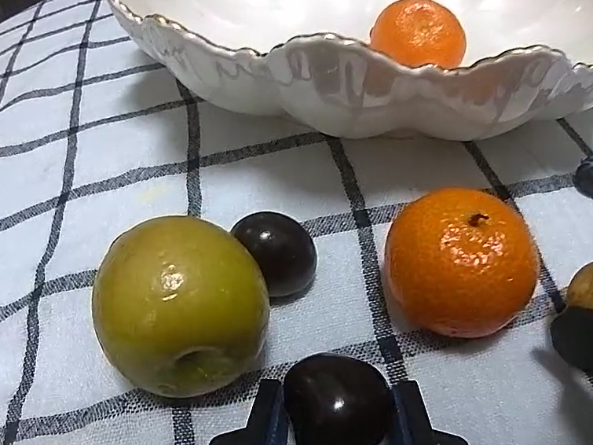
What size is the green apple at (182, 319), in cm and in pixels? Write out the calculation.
Actual size ≈ 4.7 cm
Opposite edges: (162, 217), (198, 396)
Size in pixels = sqrt((198 - 162)^2 + (396 - 217)^2) = 183 px
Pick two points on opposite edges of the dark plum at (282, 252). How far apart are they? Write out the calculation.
Actual size ≈ 2.9 cm
Opposite edges: (257, 212), (306, 291)
Size in pixels = sqrt((306 - 257)^2 + (291 - 212)^2) = 93 px
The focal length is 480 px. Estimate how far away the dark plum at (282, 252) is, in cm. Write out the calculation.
Distance = focal length * actual size / size in pixels = 480 * 2.9 / 93 = 15.0 cm
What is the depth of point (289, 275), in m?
0.144
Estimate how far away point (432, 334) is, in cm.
14.5
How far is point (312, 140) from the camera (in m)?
0.206
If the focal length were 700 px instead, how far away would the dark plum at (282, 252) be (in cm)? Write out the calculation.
Distance = focal length * actual size / size in pixels = 700 * 2.9 / 93 = 21.8 cm
